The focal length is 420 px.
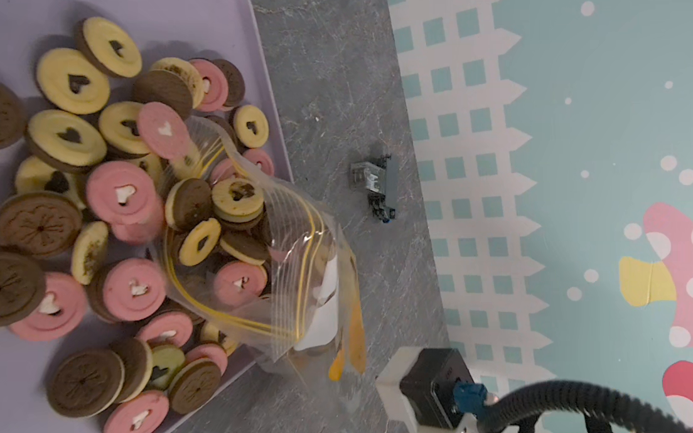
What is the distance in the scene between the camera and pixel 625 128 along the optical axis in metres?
0.468

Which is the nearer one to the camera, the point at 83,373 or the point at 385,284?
the point at 83,373

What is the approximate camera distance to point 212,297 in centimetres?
28.3

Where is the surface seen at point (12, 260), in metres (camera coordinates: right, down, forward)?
(-0.143, 0.019, 0.222)

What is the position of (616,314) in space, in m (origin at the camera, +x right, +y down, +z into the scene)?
(0.387, 0.132, 0.536)

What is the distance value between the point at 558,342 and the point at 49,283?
0.612 metres

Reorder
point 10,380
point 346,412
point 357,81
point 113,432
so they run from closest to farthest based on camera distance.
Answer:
1. point 10,380
2. point 113,432
3. point 346,412
4. point 357,81

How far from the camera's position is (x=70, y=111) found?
25.2 centimetres

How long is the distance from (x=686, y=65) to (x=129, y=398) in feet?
1.914

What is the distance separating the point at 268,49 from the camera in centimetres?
38.0

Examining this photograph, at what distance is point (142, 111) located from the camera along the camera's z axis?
0.855 ft

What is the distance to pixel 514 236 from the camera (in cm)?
59.2

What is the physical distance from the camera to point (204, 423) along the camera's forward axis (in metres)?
0.309

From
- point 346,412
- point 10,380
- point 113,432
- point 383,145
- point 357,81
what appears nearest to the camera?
point 10,380

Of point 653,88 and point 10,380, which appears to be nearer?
point 10,380

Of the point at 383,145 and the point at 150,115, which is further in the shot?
the point at 383,145

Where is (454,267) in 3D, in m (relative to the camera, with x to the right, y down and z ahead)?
(0.180, 0.078, 0.667)

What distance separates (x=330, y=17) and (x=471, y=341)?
1.685 ft

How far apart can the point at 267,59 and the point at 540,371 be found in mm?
581

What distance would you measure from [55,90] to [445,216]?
1.659 feet

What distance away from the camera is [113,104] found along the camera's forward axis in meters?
0.269

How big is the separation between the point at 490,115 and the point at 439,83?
0.087 meters

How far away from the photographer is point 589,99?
0.484 m
